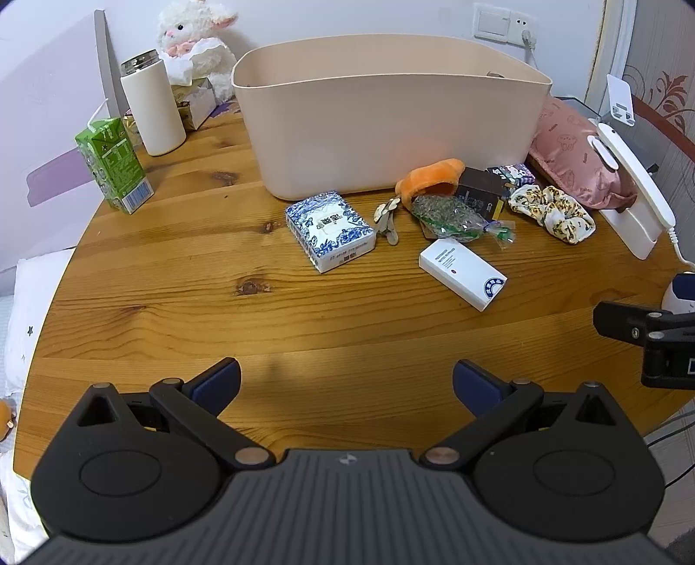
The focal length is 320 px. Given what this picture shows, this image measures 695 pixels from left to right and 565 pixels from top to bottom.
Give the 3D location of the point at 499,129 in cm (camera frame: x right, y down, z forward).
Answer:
(13.6, -14.0, 24.7)

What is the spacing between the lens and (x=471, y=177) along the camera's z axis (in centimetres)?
26.0

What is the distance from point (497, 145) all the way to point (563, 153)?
0.09 metres

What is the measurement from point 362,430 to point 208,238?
0.21 meters

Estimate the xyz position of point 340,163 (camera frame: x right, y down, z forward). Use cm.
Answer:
(-0.7, -10.0, 25.5)

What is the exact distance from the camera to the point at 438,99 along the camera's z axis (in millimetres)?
215

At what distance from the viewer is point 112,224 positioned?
0.30 m

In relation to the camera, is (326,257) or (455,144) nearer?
(326,257)

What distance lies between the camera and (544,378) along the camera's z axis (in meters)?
0.18

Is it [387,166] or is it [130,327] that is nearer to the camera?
[130,327]

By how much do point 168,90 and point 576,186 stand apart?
0.51 m

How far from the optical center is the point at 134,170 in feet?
0.94

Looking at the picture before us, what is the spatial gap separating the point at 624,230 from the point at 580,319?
0.489 feet

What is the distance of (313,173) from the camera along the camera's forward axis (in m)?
0.26

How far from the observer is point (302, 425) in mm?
174

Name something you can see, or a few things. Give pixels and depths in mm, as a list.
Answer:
- black box (482, 191): 250 mm
- white flask (152, 106): 327 mm
- blue-and-white patterned box (329, 230): 236 mm
- floral scrunchie (552, 213): 251 mm
- plush lamb (195, 39): 396 mm
- white box (462, 273): 217 mm

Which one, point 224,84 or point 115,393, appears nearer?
point 115,393

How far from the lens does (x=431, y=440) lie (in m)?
0.17
